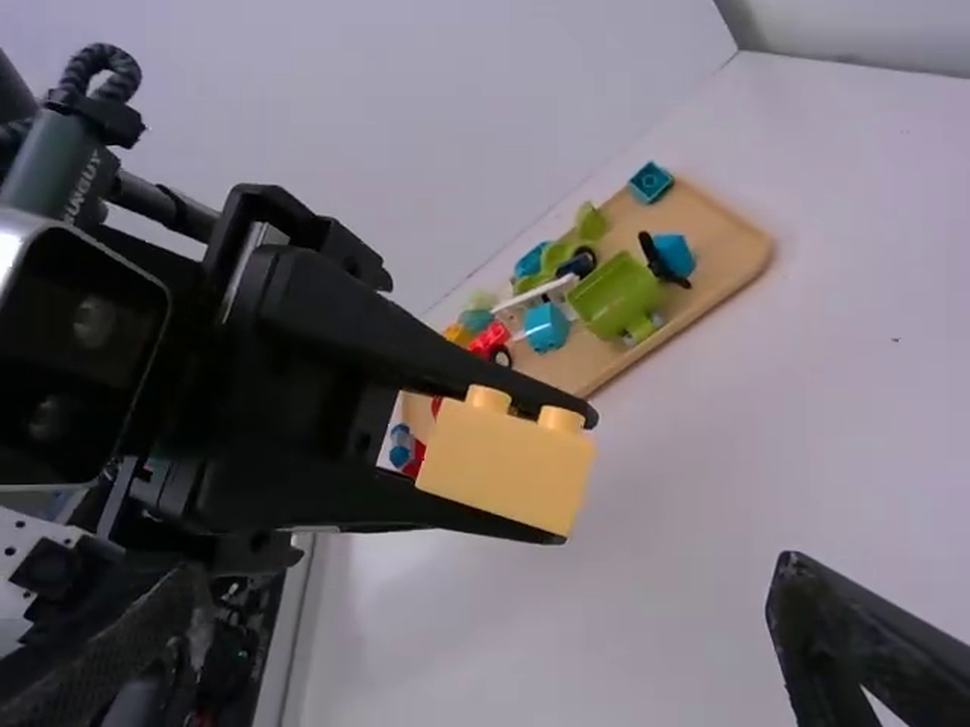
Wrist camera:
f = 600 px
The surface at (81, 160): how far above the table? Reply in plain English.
Relative to the table, the height of the surface at (81, 160) is 30cm.

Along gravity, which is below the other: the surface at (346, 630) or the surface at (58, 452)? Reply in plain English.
The one that's lower is the surface at (346, 630).

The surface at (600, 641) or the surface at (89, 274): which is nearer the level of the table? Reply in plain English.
The one that's lower is the surface at (600, 641).

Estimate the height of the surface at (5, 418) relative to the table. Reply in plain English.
Measured up from the table, the surface at (5, 418) is at 28cm.

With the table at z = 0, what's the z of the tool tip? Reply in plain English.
The tool tip's height over the table is 22cm.

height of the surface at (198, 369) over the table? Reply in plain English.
Measured up from the table, the surface at (198, 369) is at 26cm.

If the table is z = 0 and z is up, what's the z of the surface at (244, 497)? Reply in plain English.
Measured up from the table, the surface at (244, 497) is at 24cm.

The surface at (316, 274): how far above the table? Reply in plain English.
Relative to the table, the height of the surface at (316, 274) is 26cm.

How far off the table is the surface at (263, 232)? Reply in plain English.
The surface at (263, 232) is 27cm above the table.

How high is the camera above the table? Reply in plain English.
The lens's height over the table is 28cm.

